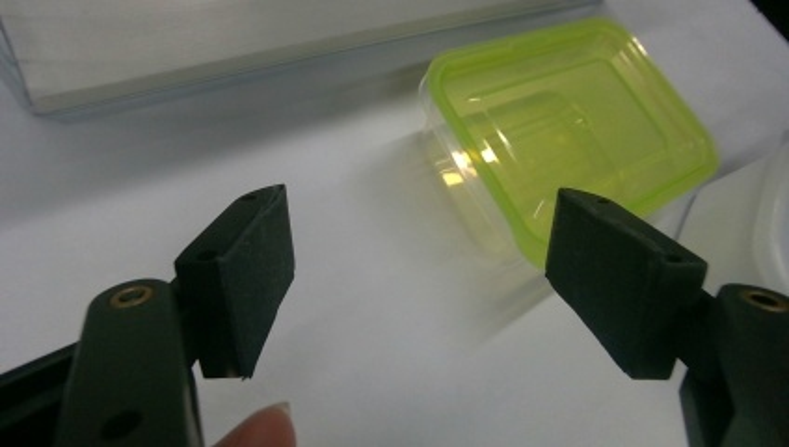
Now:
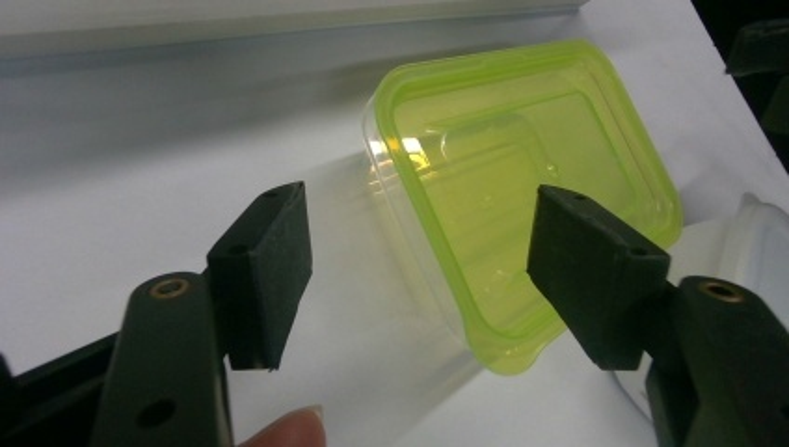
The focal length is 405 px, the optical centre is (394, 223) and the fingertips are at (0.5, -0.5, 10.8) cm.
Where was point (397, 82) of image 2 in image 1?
[440, 65]
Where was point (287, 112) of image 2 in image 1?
[361, 104]
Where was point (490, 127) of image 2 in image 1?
[528, 96]
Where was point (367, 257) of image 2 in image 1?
[434, 210]
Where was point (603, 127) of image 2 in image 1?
[631, 87]
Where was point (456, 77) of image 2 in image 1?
[494, 54]
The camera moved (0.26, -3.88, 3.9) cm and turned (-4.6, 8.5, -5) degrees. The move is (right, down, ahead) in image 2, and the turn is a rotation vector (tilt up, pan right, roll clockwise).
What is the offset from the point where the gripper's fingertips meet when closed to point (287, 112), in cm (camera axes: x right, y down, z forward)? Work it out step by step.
Match in image 1: (361, 104)
Lens distortion: small
Without the rotation = (361, 104) rotated by (4.6, -8.5, 5) degrees = (310, 59)
Parallax in y = 59 - 112 = -53 px
Pixels from centre = 59 - 223 = -164 px
Depth = (focal length * move down - pixels from centre * move ahead) / parallax = (405 * (-3.88) - (-164) * 3.9) / (-53) = (-1571.4 - (-639.6)) / (-53) = -931.8 / (-53) = 17.6 cm
Right of the camera = (x - centre x) * depth / focal length = (287 - 394) * 17.6 / 405 = -4.6 cm
Down from the camera = (y - centre y) * depth / focal length = (112 - 223) * 17.6 / 405 = -4.8 cm
Offset = (right, down, depth) - fingertips = (-4.6, -4.8, 17.6) - (0.5, -0.5, 10.8) = (-5.1, -4.3, 6.8) cm
Is that point where the fingertips would close? no
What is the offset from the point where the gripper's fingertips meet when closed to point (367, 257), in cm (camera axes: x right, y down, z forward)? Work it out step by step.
Match in image 1: (434, 210)
Lens distortion: small
Without the rotation = (434, 210) rotated by (4.6, -8.5, 5) degrees = (376, 178)
Parallax in y = 178 - 257 = -79 px
Pixels from centre = 178 - 223 = -45 px
Depth = (focal length * move down - pixels from centre * move ahead) / parallax = (405 * (-3.88) - (-45) * 3.9) / (-79) = (-1571.4 - (-175.5)) / (-79) = -1395.9 / (-79) = 17.7 cm
Right of the camera = (x - centre x) * depth / focal length = (367 - 394) * 17.7 / 405 = -1.2 cm
Down from the camera = (y - centre y) * depth / focal length = (257 - 223) * 17.7 / 405 = 1.5 cm
Offset = (right, down, depth) - fingertips = (-1.2, 1.5, 17.7) - (0.5, -0.5, 10.8) = (-1.7, 2.0, 6.9) cm
Is that point where the fingertips would close? no
